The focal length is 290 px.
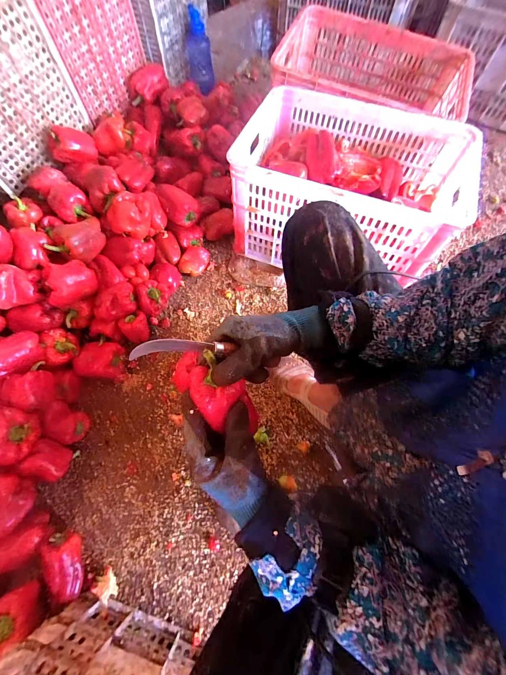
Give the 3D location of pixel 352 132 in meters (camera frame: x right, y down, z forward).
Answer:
(0.271, -0.560, 0.776)

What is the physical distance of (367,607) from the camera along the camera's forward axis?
0.906 feet

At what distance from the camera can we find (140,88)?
1.003m

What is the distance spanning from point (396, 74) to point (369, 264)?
0.928 metres

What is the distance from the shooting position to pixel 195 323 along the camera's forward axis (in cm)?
81.7

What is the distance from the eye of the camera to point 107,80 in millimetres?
933

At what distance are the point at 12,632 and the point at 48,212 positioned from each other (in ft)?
3.043

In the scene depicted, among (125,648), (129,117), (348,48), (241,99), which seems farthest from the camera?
(241,99)

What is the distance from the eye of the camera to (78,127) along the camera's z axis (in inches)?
34.63

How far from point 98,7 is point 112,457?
1274 millimetres

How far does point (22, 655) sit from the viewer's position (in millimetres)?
403

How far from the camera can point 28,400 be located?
0.585 m

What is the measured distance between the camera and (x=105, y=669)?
429 mm

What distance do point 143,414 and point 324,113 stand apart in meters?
0.918

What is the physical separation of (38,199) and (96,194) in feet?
0.683

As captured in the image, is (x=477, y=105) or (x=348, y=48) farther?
(x=477, y=105)

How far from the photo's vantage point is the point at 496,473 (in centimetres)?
21.6

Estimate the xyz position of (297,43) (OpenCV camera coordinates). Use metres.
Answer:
(0.134, -0.902, 0.861)

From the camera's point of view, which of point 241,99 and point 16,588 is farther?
point 241,99

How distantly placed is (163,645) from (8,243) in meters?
0.839

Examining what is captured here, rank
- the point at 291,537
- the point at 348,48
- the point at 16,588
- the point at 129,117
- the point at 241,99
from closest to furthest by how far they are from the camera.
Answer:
the point at 291,537 → the point at 16,588 → the point at 348,48 → the point at 129,117 → the point at 241,99

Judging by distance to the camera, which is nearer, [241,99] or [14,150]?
[14,150]

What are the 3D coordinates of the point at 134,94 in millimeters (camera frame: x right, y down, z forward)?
(-436, -889, 1019)
